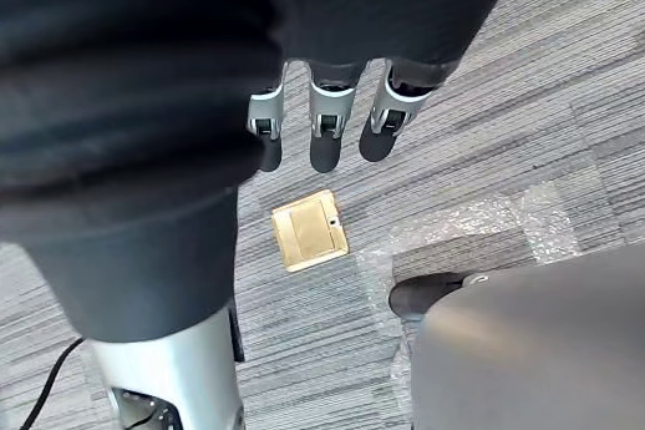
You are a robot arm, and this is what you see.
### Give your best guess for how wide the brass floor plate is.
~10.8 centimeters

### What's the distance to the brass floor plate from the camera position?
~63.8 centimeters

